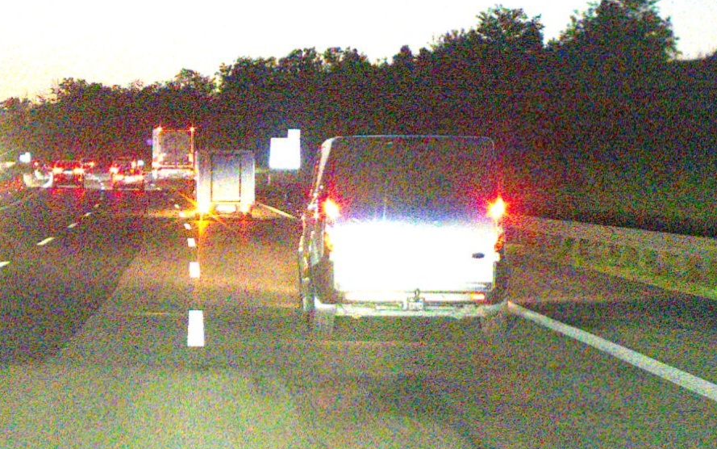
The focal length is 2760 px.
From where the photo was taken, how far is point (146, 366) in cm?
2254

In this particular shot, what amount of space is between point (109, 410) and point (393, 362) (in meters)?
5.41

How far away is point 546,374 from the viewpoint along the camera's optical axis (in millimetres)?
22227

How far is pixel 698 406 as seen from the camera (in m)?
19.5

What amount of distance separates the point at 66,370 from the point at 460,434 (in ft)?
18.9

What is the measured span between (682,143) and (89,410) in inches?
2217

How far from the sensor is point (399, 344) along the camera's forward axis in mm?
25916

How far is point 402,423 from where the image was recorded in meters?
17.9

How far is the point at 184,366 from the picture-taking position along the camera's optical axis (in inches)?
888

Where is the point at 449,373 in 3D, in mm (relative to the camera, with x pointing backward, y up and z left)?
(-22241, -1184, -733)

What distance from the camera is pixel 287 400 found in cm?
1941

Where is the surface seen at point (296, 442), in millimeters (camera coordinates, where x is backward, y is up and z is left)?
(-16448, -1287, 368)

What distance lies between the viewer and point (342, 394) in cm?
1992

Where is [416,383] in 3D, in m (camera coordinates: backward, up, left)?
(-20.87, -1.19, -0.43)

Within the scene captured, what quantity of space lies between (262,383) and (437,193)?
509cm

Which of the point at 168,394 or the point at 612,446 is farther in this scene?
the point at 168,394

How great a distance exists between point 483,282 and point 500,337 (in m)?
1.54

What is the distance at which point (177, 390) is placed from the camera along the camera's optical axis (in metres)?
20.1

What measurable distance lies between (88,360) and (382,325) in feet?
21.0
